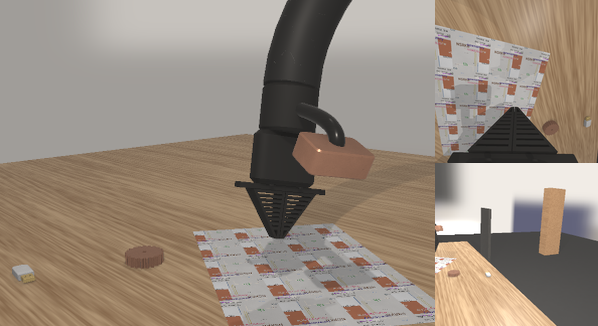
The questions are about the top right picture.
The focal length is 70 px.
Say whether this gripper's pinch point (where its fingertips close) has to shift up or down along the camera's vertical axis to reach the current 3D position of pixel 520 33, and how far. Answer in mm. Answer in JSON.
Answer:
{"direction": "up", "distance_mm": 126}

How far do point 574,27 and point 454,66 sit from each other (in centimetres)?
23.1

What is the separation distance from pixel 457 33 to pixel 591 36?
249 millimetres

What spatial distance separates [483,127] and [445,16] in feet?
0.722

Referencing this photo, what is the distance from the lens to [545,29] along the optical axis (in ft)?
0.409

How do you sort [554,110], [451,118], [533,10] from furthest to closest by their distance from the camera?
[554,110] > [451,118] > [533,10]

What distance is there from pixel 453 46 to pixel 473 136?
0.206m

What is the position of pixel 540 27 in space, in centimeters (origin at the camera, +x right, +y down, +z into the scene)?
(4.3, -9.6, 12.2)

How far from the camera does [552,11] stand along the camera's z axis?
11.8cm

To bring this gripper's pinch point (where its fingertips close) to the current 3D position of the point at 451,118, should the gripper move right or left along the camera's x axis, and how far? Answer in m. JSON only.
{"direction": "left", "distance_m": 0.140}

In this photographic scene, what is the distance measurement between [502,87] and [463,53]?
9.0 centimetres

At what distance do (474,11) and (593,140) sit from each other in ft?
1.769

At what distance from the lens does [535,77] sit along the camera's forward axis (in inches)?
5.94

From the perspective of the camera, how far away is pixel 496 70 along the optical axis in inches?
5.26

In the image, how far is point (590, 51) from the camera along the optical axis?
15.3 cm

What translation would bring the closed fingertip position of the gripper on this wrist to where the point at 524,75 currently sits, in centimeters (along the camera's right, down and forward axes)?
(2.0, -5.5, 4.3)

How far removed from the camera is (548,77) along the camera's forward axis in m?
0.157

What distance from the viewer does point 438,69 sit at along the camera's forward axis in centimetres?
11.8

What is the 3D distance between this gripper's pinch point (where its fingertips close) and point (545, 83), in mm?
98

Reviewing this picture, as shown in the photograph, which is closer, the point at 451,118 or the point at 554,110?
the point at 451,118

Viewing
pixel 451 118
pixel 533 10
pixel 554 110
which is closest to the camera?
pixel 533 10

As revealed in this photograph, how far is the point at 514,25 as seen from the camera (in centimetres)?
11.5

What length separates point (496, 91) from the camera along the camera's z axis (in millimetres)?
147

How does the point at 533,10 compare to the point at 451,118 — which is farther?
the point at 451,118

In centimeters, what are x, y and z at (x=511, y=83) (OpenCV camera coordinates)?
(-1.0, 0.5, 14.7)

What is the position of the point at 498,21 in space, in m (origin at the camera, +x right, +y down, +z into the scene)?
(-0.028, -0.096, 0.110)
